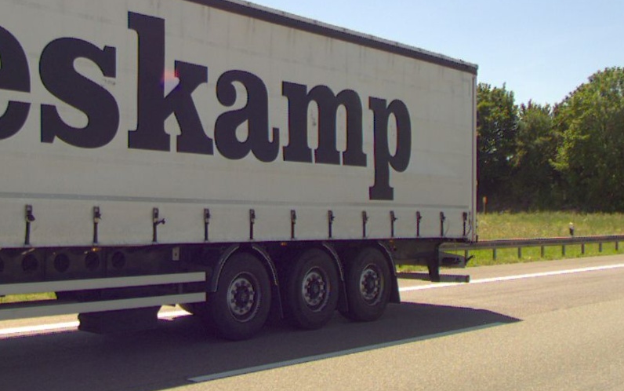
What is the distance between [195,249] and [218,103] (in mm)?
1745

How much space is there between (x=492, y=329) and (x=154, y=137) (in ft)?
17.4

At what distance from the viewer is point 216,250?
9848 millimetres

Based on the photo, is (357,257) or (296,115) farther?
(357,257)

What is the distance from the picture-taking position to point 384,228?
11.7 m

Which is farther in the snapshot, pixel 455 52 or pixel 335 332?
pixel 455 52

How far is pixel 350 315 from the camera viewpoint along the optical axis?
39.6 ft

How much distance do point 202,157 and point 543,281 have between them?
40.1 feet

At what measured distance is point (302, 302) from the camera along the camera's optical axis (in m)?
10.5

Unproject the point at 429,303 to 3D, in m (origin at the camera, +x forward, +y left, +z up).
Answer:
(13.97, -1.97, -1.79)

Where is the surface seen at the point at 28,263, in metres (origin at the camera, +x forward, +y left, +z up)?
(8.06, 3.06, -0.70)

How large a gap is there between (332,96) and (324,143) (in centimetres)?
65

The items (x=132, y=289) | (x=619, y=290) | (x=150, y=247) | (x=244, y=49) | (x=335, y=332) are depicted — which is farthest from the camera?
(x=619, y=290)

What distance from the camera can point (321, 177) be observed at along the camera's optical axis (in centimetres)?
1060

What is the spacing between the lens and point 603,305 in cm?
1403

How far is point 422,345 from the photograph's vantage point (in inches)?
369

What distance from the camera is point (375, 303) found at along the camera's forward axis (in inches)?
454

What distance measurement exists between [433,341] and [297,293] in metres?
1.90

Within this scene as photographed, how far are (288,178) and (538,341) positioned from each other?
3.51m

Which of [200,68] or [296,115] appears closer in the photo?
[200,68]

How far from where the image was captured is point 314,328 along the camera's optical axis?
10.5 metres

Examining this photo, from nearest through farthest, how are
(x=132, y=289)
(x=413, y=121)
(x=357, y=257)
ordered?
(x=132, y=289) → (x=357, y=257) → (x=413, y=121)

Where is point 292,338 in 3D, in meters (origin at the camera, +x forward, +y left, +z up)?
(9.56, 0.25, -1.66)
